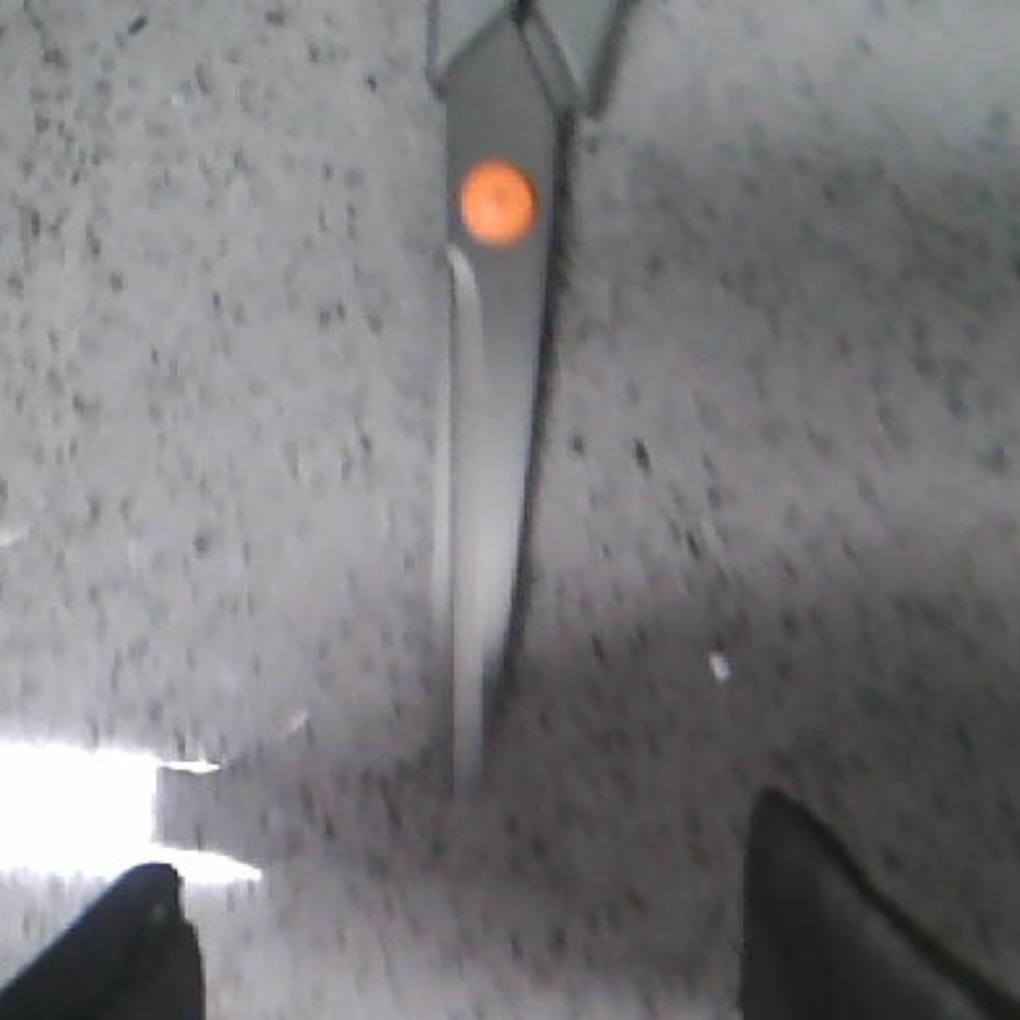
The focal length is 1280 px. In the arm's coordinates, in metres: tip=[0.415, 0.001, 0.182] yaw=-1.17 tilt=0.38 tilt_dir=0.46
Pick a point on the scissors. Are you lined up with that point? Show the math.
Scissors: at (517, 71)
Spot straight below the gripper: (493, 829)
Gap right in the image ≈ 0.006 m
Gap up in the image ≈ 0.104 m
Image right, in the arm's axes = (cos(yaw), sin(yaw)) = (cos(-1.17), sin(-1.17)) = (0.390, -0.921)
Image up, in the arm's axes = (-sin(yaw), cos(yaw)) = (0.921, 0.390)
Move = gap right × image right + gap up × image up = 0.006 × (0.390, -0.921) + 0.104 × (0.921, 0.390) = (0.098, 0.035) m
Goal = tip + move = (0.415, 0.001) + (0.098, 0.035) = (0.513, 0.036) m
Distance to move = √(0.098² + 0.035²) = 0.104 m
Lined up (within 0.02 m)? 0.104 ≥ 0.02, so no
